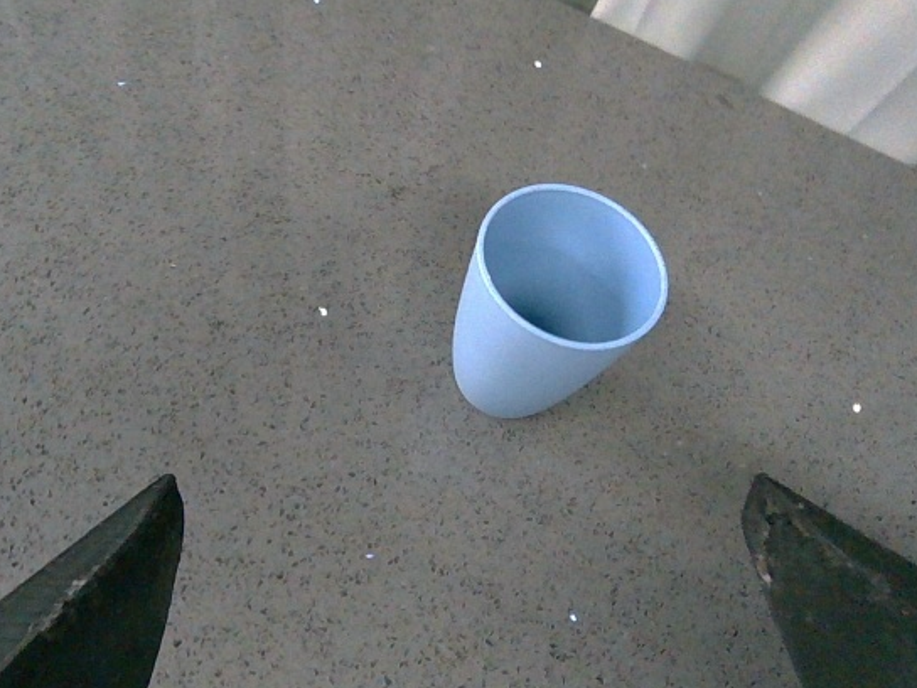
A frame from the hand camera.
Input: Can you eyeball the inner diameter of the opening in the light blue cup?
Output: 0.075 metres
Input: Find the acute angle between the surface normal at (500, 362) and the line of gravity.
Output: 81°
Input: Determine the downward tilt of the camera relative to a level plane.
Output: 56°
